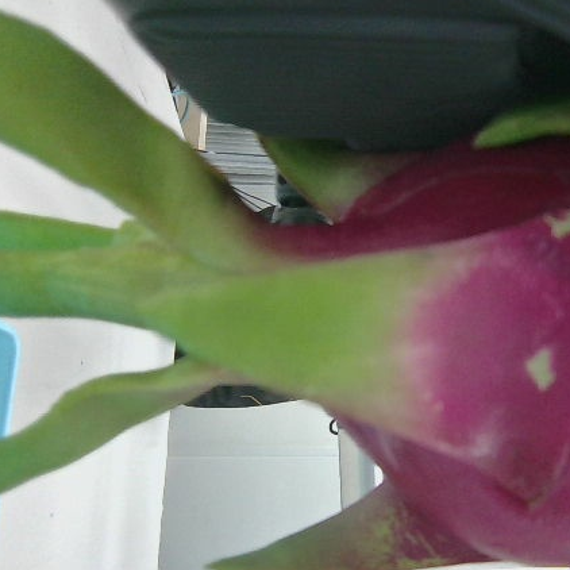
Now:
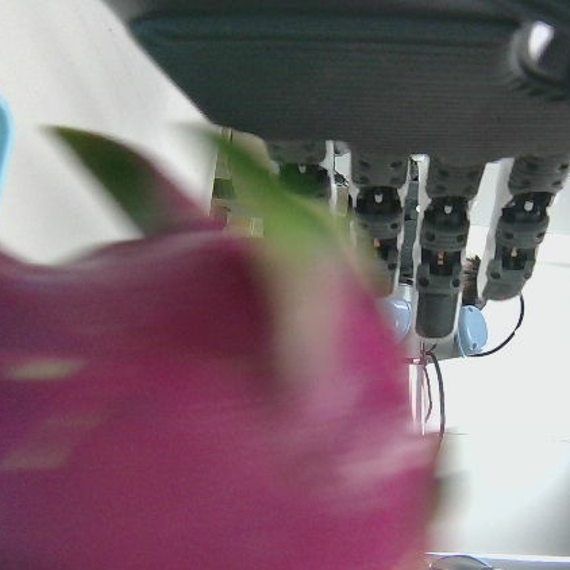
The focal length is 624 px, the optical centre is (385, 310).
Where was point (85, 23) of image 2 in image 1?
hidden
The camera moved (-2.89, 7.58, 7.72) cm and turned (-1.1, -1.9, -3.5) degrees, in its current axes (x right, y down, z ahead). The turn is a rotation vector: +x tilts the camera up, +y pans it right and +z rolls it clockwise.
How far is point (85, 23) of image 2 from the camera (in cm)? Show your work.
Match in image 1: hidden, so can't triangulate
Depth ≈ 59.7 cm
